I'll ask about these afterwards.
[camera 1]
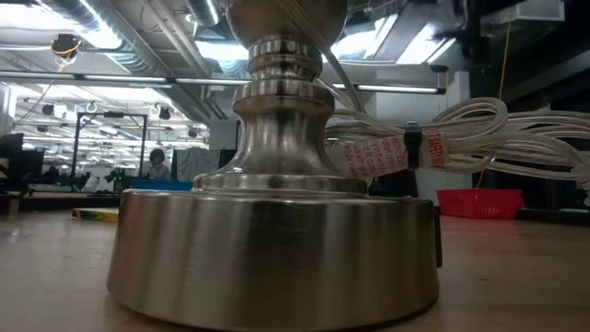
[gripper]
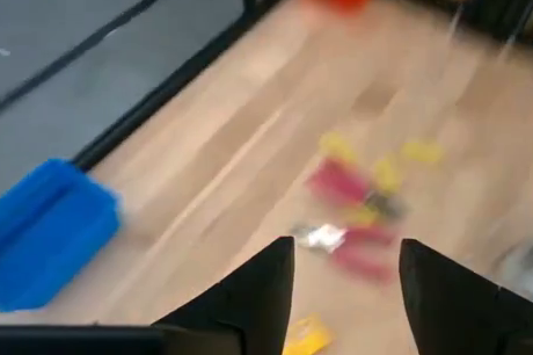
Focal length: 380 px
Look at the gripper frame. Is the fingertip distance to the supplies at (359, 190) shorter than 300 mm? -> no
